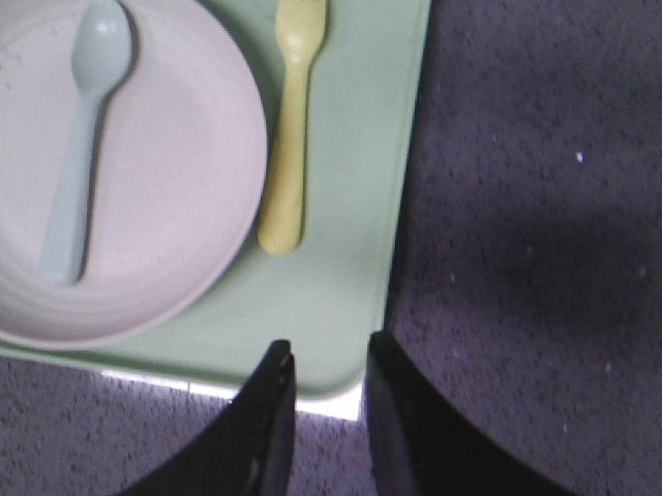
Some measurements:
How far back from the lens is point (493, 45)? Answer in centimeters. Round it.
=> 26
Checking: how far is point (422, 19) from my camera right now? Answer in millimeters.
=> 258
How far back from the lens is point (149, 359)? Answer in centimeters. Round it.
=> 27
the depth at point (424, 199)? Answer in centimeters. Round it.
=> 26
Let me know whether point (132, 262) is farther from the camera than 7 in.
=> yes
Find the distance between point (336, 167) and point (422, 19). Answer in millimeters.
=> 86
